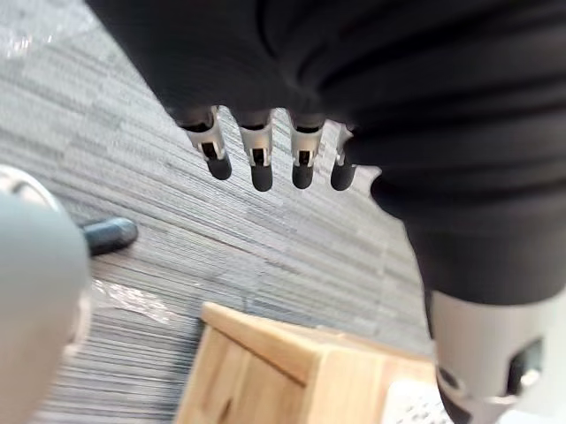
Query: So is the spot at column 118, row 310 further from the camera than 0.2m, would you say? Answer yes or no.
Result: yes
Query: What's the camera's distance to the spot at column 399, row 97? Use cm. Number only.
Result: 5.1
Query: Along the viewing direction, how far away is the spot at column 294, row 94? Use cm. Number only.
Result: 7.2
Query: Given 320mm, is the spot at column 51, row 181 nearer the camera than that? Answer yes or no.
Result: no
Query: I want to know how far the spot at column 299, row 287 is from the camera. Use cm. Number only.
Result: 74.9
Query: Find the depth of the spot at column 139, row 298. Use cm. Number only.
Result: 54.0
